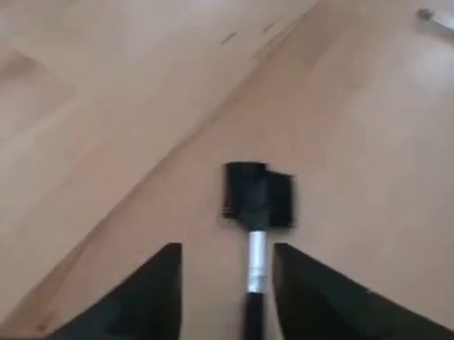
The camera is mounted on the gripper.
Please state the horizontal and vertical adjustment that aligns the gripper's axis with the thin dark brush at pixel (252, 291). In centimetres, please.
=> right 0.7, down 1.2
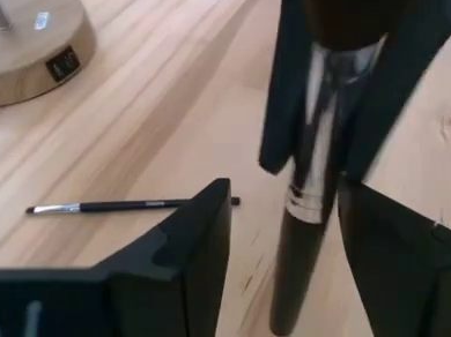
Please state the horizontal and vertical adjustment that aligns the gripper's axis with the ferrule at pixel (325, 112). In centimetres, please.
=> right 0.5, up 3.3
